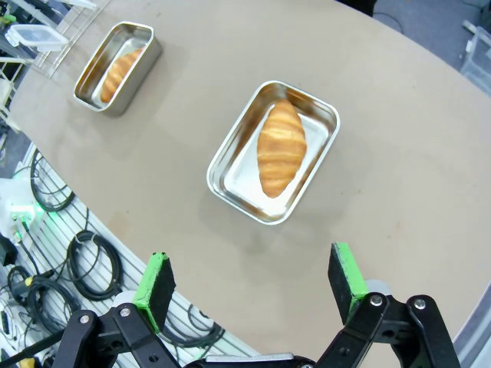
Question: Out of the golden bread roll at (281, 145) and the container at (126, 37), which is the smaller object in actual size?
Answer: the golden bread roll

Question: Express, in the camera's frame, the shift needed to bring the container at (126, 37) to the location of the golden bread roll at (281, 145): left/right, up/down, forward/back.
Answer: right by 30.0 cm, down by 26.1 cm, back by 11.8 cm

